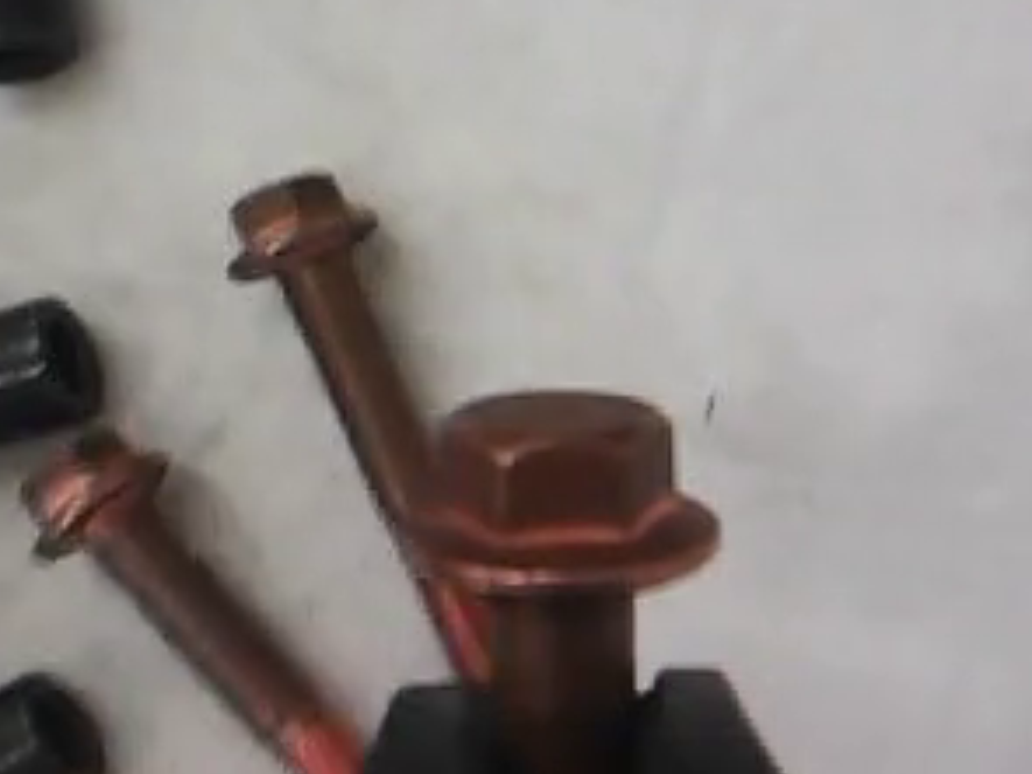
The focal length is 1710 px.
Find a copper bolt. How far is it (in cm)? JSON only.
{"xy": [92, 502], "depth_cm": 21.5}
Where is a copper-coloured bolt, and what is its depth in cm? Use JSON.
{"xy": [557, 513], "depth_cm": 9.9}
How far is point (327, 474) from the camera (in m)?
0.23
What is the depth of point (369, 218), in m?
0.22
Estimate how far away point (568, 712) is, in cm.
10.1
